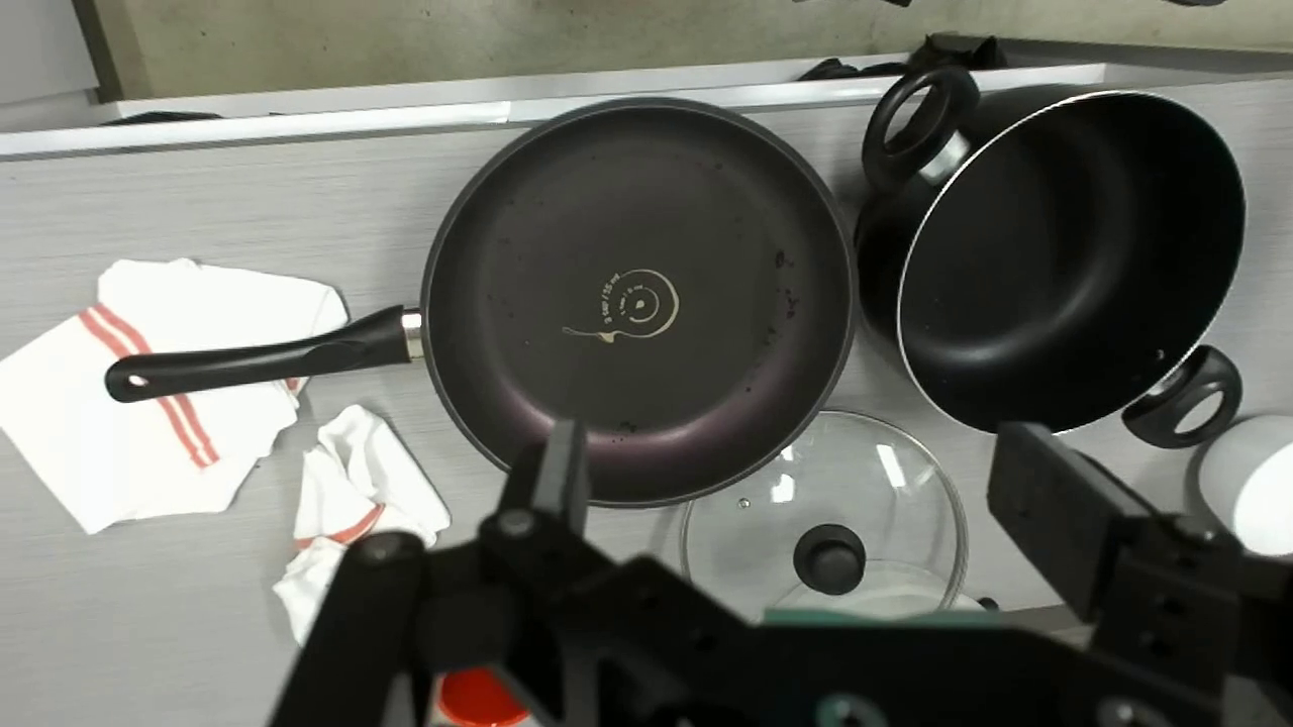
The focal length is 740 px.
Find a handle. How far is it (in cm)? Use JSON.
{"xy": [379, 341], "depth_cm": 51.3}
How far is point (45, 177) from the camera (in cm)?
49.9
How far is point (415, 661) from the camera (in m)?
0.092
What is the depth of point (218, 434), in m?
0.555
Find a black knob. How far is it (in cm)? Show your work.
Position in the image: (828, 548)
Edges: (796, 547), (863, 569)
Span in pixels = √((863 − 796)² + (569 − 547)²) = 71 px
Actual span ≈ 5.7 cm
Distance = focal length × actual span / span in pixels = 740 × 5.7 / 71 = 59.4 cm
